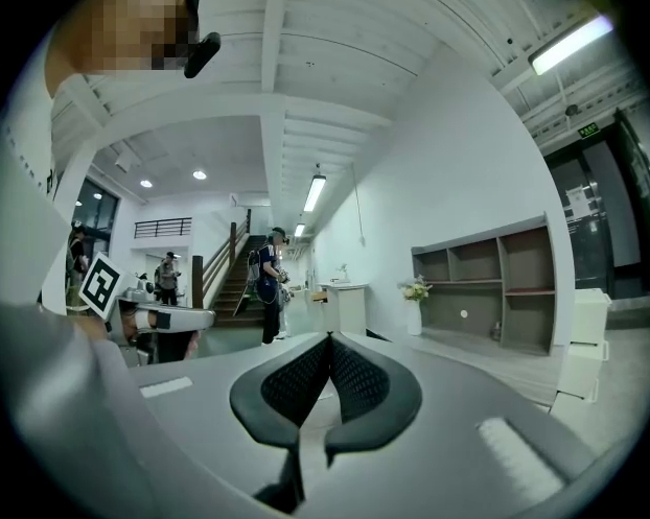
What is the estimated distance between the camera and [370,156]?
1.795 meters

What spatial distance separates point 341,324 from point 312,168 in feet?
7.806

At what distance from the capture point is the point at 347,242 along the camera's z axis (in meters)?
2.542

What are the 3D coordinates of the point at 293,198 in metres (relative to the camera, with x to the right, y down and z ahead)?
(-0.718, -1.355, 3.368)

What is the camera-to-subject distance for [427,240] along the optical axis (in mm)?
1110

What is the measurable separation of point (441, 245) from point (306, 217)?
12.292 ft

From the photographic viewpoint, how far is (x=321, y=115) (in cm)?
141.2

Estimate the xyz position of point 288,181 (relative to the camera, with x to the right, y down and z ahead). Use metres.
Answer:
(-0.674, -1.451, 2.713)

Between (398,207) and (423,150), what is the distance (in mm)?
565

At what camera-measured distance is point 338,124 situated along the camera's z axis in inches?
61.25

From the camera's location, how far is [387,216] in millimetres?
1591

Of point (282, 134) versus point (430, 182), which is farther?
point (282, 134)

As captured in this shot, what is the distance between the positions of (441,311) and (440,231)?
597mm

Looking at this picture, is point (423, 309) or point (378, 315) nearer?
point (423, 309)

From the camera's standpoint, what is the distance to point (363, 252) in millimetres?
2103

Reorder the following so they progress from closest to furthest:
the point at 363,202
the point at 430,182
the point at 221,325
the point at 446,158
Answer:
the point at 446,158, the point at 430,182, the point at 363,202, the point at 221,325

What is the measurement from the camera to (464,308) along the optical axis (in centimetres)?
79.5

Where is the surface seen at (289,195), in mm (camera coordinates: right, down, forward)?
(-758, -1370, 3219)

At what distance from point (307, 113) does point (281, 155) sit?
2.067 ft

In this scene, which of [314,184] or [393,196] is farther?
[314,184]

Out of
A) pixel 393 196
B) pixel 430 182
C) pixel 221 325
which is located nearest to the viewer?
pixel 430 182

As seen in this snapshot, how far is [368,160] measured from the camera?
6.066ft

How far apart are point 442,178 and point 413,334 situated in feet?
3.737
